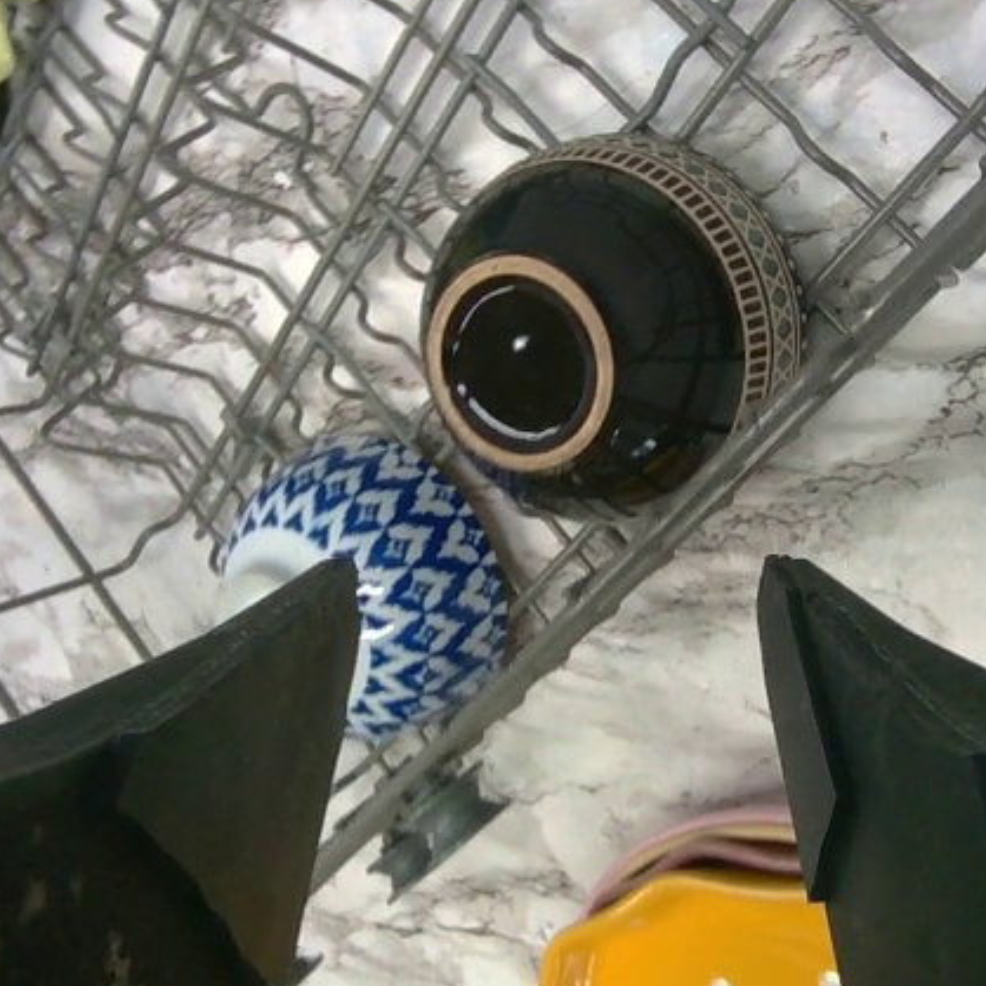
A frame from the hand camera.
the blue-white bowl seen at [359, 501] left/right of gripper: Left
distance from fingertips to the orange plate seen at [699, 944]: 18.5 cm
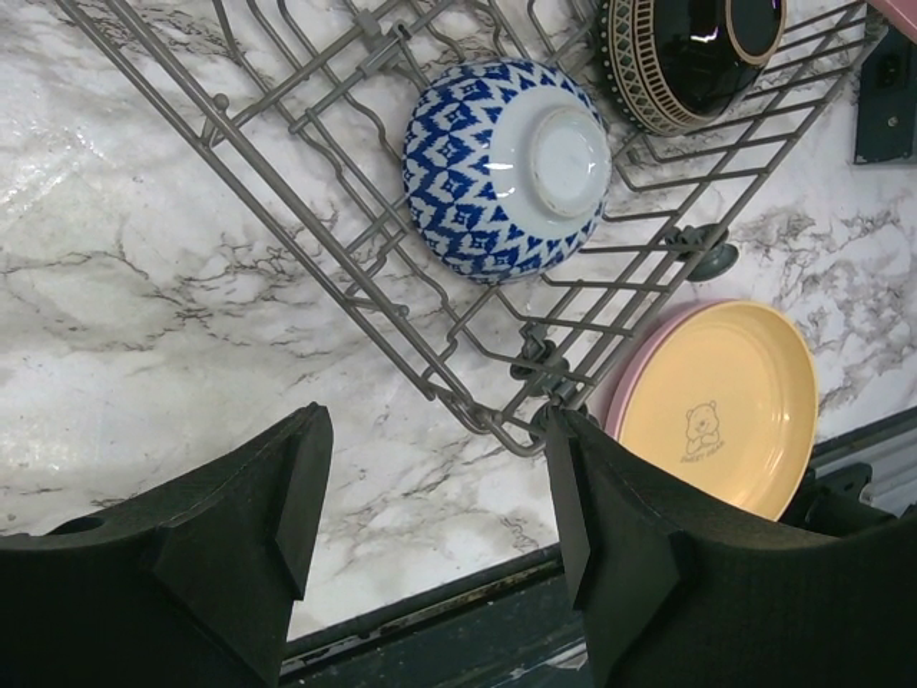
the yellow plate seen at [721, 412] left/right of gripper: Right
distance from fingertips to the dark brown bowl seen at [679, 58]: 25.8 cm
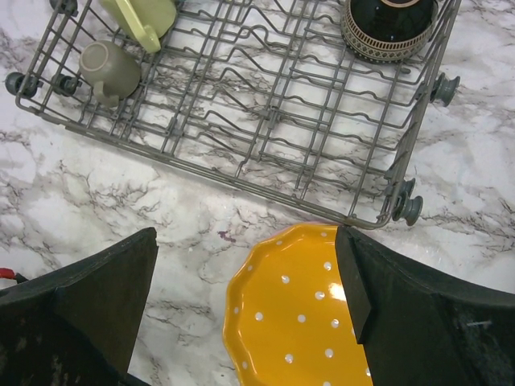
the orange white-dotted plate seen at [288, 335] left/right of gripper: Right
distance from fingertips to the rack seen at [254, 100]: 30.8 cm
